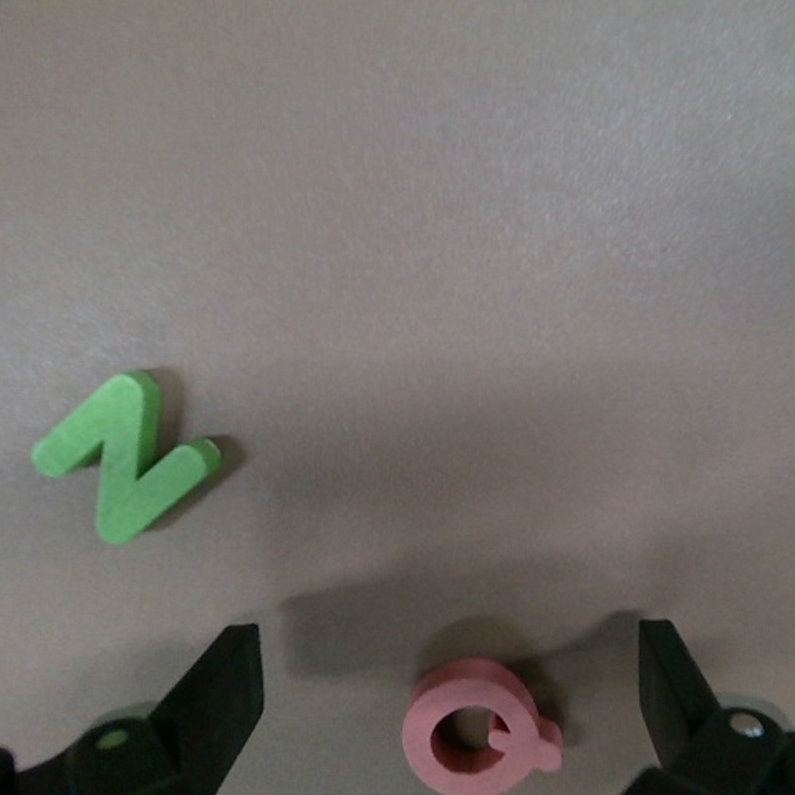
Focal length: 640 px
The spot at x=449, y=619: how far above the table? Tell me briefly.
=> The spot at x=449, y=619 is 0.000 m above the table.
